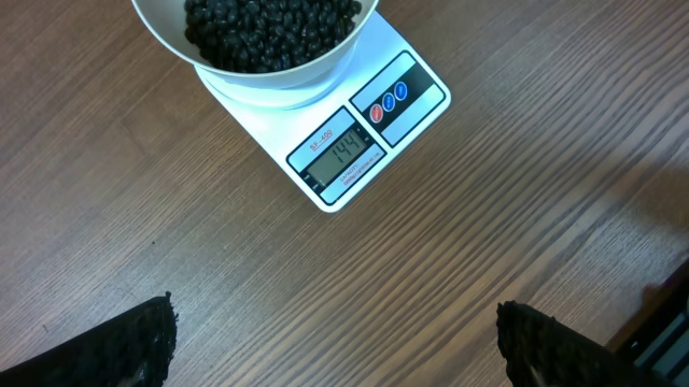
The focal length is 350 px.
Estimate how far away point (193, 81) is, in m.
0.32
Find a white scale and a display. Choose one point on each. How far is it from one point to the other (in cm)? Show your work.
White scale: pixel (334, 127), depth ≈ 29.2 cm
Display: pixel (348, 148), depth ≈ 29.5 cm
Offset in the image plane ≈ 2.1 cm
Depth offset = 29.5 − 29.2 = 0.3 cm
Total distance = √(offset in the image plane² + depth offset²) = √(2.1² + 0.3²) = 2.1 cm
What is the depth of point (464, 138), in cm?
31.7
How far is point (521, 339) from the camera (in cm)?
8.9
